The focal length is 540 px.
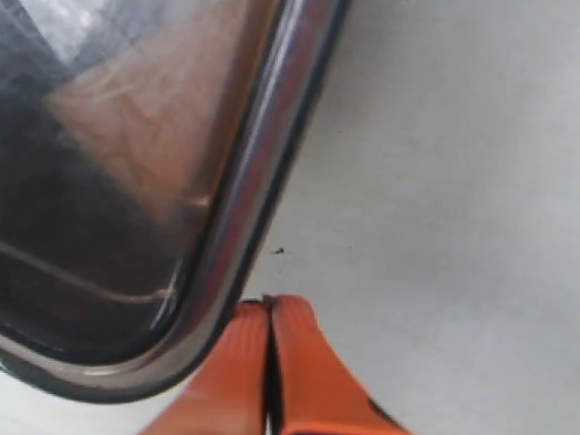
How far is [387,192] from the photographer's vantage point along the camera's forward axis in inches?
6.69

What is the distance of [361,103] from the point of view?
0.163 metres

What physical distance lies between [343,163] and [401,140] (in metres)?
0.019

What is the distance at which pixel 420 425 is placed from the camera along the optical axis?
0.644 ft

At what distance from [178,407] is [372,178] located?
0.109 metres

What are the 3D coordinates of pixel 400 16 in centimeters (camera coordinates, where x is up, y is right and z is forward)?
(5.6, 3.1, 15.1)

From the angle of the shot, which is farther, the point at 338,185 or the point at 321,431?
the point at 338,185

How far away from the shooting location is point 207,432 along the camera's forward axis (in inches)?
2.74

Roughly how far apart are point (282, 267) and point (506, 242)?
0.235ft

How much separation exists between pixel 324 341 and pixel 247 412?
0.083 ft

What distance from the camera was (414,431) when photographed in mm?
198

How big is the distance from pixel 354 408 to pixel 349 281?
108 millimetres

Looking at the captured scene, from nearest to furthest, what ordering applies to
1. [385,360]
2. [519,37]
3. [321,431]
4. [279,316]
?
[321,431] → [279,316] → [519,37] → [385,360]

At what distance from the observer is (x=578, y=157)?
15.2 cm

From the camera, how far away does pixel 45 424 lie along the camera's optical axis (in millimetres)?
254

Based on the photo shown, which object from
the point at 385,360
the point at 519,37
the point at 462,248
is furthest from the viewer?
the point at 385,360

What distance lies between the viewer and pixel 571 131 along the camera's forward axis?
5.89 inches

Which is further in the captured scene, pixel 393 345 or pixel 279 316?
pixel 393 345

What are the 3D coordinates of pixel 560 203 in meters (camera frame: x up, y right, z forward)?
(0.004, 0.076, 0.157)

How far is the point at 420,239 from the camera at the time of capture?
0.172 meters

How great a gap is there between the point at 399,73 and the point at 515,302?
7.8 centimetres

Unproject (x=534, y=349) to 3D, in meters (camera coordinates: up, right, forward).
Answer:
(-0.040, 0.075, 0.174)

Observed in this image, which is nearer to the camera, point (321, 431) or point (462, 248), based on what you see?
point (321, 431)
